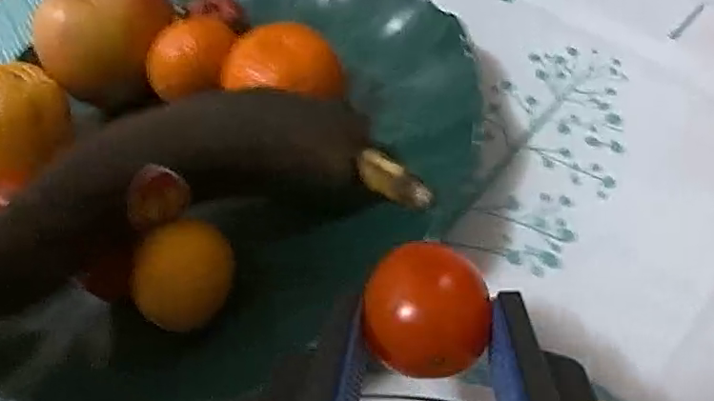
If this photo were flipped vertically, top to bottom, would the small red fruit at pixel (425, 310) be on the right or left side of the blackened banana at pixel (240, 143)? Right
Suppose the picture is shown in a mirror. Does the dark green scalloped plate at pixel (81, 358) then appear on the left? No
If something were placed exactly halfway between the small red fruit at pixel (425, 310) and the blackened banana at pixel (240, 143), would it appear to the left of the small red fruit at pixel (425, 310)? Yes
Trimming the image upward from its lower edge, which of the blackened banana at pixel (240, 143) or the small red fruit at pixel (425, 310) is the last to be trimmed off? The blackened banana
If the small red fruit at pixel (425, 310) were picked up and set down right beside the blackened banana at pixel (240, 143), would it have moved mostly away from the camera or toward the camera? Away from the camera
To centre the dark green scalloped plate at pixel (81, 358) by trimming the frame, which side should I trim, right or left? Right
